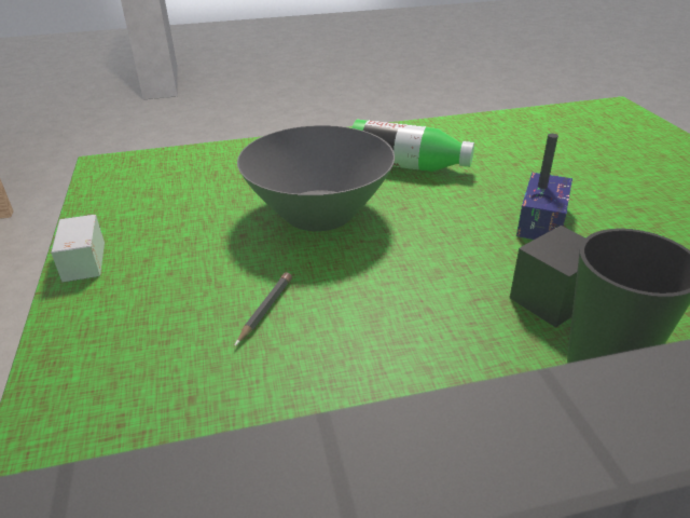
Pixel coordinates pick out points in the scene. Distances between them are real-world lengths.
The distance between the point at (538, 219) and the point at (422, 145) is 18.0 cm.
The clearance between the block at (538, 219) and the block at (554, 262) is 5.6 cm.
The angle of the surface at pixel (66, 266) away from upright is 0 degrees.
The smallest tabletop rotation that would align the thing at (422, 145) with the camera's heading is 70 degrees.
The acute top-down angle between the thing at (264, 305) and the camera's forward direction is 22 degrees.
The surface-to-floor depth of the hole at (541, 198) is 0.3 cm.
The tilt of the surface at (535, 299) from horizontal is 90 degrees.
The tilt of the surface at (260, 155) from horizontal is 61 degrees.
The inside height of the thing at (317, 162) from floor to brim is 6.4 cm.
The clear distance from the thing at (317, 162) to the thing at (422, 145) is 4.5 cm.
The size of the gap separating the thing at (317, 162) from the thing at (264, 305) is 6.6 cm.
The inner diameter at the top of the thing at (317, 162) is 16.4 cm.
